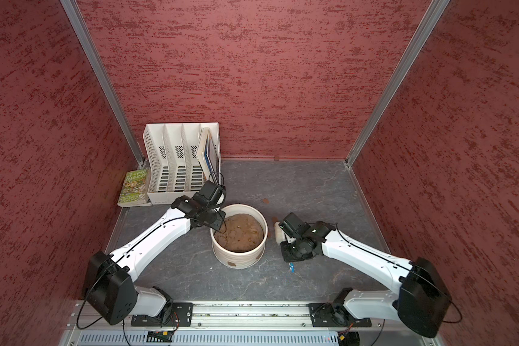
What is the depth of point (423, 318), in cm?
41.3
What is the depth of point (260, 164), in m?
1.22
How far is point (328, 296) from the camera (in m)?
0.80
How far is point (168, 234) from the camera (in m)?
0.50
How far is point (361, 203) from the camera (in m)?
1.08
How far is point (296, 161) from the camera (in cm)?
123.7
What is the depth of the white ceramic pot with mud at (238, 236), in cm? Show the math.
True size: about 23.9 cm
Endpoints: (238, 203), (238, 268)
Apparent size = 268 - 203 = 65 px
Focal length: about 220 px
Distance = focal length * true size / apparent size = 220 * 23.9 / 65 = 80.9 cm
